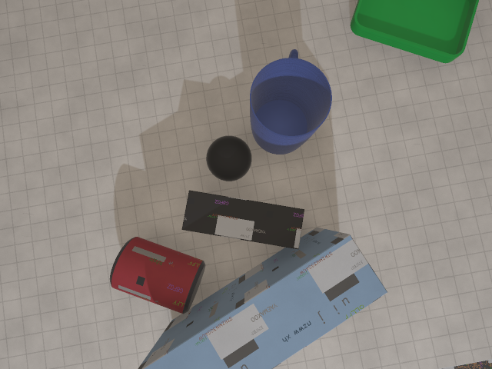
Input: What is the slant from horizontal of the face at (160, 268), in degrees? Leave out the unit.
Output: 26
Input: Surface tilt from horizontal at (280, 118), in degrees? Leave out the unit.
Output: 0
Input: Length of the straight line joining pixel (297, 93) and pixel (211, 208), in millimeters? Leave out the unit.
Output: 214
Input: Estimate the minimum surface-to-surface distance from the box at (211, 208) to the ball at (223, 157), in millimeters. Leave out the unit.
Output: 24
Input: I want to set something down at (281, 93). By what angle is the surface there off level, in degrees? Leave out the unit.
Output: 87
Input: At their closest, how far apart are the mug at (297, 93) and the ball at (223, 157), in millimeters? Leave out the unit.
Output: 16
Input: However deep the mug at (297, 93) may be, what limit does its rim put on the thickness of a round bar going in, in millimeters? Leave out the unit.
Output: 94
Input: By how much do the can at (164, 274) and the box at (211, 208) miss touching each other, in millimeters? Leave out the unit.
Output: 38
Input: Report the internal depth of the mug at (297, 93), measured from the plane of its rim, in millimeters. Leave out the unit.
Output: 121
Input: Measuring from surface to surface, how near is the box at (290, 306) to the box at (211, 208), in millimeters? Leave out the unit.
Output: 4
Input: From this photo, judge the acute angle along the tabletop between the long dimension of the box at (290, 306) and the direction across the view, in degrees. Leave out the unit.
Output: 32
